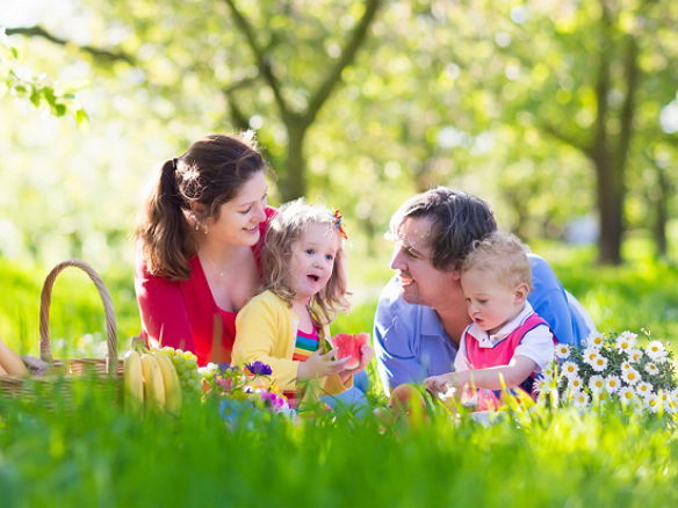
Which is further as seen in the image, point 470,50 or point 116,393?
point 470,50

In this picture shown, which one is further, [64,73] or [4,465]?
[64,73]

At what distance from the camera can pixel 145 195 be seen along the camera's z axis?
451cm

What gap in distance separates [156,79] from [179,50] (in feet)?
1.80

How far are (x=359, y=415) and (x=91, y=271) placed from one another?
1232mm

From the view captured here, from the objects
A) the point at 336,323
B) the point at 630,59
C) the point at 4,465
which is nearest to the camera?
the point at 4,465

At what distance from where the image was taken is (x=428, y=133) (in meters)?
18.2

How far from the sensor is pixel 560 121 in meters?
17.7

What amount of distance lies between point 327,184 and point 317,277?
19.3 metres

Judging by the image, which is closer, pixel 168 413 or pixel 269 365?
pixel 168 413

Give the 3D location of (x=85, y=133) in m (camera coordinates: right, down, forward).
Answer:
(-1.25, -0.59, 4.45)

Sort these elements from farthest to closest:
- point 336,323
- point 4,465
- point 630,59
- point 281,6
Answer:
point 630,59 > point 281,6 > point 336,323 > point 4,465

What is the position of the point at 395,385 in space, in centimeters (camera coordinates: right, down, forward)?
(29, 67, 457)

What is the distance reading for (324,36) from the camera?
1262 centimetres

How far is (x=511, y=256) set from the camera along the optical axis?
12.6 feet

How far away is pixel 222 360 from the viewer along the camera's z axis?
4.47 m

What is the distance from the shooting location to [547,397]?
12.0 feet

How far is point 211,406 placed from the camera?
287 centimetres

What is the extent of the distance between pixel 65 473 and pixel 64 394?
911mm

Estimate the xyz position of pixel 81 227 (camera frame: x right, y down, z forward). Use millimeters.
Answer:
(-7914, -804, 27771)

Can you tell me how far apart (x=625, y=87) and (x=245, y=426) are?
14495 millimetres

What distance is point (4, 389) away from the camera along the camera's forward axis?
3.11 m

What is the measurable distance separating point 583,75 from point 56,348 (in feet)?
36.2
